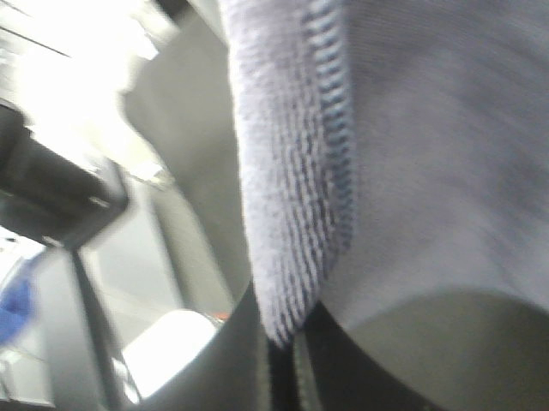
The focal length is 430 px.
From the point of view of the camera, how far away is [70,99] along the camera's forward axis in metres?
2.174

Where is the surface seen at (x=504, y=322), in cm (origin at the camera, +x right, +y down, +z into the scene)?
(15.3, 8.8, 28.8)

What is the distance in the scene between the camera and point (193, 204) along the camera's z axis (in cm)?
49.1

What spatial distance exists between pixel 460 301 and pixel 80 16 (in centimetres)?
288.9

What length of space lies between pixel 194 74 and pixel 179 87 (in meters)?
0.028

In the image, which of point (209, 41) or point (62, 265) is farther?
point (209, 41)

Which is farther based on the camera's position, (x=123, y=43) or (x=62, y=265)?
(x=123, y=43)

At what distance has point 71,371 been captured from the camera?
458mm

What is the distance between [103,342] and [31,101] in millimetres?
2343

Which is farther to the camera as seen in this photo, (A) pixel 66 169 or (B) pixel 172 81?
(B) pixel 172 81

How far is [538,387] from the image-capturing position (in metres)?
0.264

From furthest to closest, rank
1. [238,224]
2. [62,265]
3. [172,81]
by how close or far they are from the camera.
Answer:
[172,81]
[62,265]
[238,224]

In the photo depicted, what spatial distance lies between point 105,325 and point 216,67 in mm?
358

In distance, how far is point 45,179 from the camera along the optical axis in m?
0.452

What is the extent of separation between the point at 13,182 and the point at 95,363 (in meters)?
0.201

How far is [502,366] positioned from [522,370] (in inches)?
0.46

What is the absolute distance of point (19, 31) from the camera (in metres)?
3.008

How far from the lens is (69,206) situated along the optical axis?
18.67 inches

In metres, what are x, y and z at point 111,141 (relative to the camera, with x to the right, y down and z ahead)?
(-0.690, -0.207, 1.820)

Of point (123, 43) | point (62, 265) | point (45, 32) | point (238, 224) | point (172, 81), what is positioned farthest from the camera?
point (45, 32)

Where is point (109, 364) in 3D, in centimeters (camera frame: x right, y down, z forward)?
(-17.3, 18.2, 45.3)

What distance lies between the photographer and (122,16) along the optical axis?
233.0 centimetres

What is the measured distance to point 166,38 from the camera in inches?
27.36
